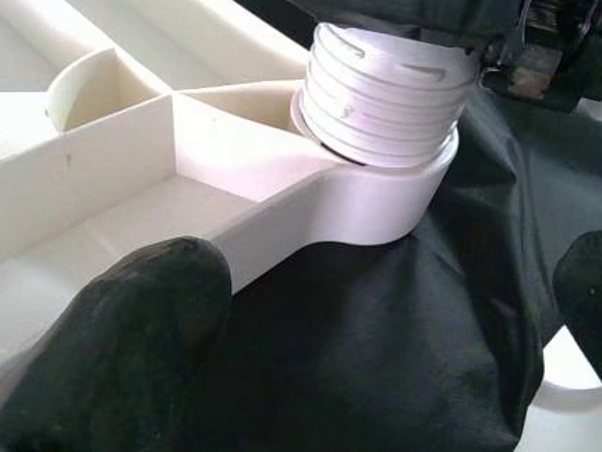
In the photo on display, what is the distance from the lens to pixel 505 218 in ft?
0.76

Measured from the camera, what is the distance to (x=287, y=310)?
194mm

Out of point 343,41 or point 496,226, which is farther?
point 496,226

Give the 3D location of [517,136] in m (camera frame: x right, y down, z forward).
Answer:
(0.108, -0.045, 0.276)

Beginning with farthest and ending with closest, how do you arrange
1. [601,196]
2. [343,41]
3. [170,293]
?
1. [601,196]
2. [343,41]
3. [170,293]

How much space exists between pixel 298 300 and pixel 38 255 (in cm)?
8.2

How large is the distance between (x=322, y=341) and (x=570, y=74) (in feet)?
0.36

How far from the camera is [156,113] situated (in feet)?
0.56

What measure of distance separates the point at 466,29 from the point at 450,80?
0.134ft

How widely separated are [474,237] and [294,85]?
9.4cm

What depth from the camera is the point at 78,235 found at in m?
0.17

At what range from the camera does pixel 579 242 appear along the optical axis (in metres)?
0.09

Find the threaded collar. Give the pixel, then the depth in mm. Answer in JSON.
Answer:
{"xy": [376, 102], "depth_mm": 155}

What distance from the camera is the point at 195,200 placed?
187mm

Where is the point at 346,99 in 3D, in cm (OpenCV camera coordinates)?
(1.3, -3.5, 16.0)

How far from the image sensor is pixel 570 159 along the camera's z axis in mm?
278

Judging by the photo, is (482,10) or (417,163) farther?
(417,163)

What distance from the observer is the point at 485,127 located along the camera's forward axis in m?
0.26
